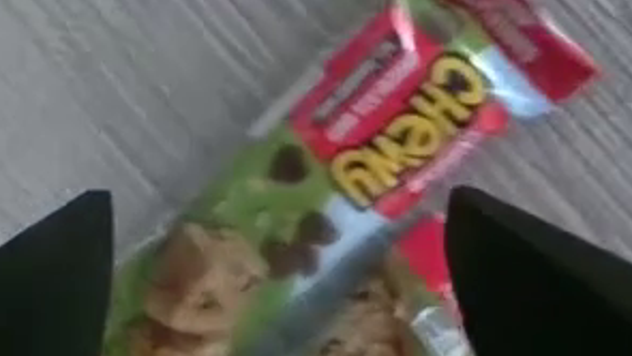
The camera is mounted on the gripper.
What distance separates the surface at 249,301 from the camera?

0.152 metres

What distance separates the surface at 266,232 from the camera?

0.146 metres

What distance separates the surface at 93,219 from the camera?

0.088 metres

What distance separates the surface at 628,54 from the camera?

0.140 metres

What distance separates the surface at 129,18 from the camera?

0.153 metres

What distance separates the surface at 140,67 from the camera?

0.155 metres

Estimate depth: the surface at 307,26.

0.147 metres

